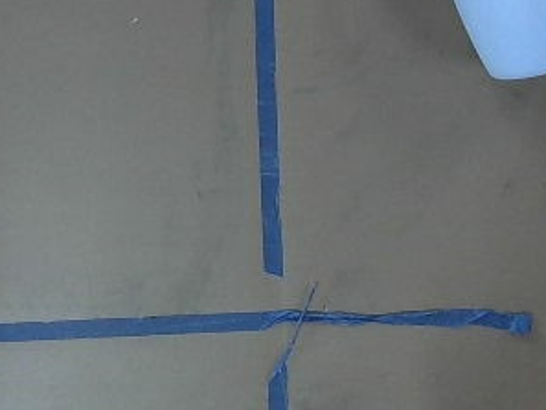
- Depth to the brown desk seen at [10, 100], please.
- The depth is 439 millimeters.
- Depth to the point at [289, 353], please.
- The depth is 456 millimeters.
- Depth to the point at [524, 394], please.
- The depth is 460 millimeters.
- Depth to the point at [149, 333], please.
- The depth is 454 millimeters.
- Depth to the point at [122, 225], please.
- The depth is 447 millimeters.
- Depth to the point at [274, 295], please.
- The depth is 452 millimeters.
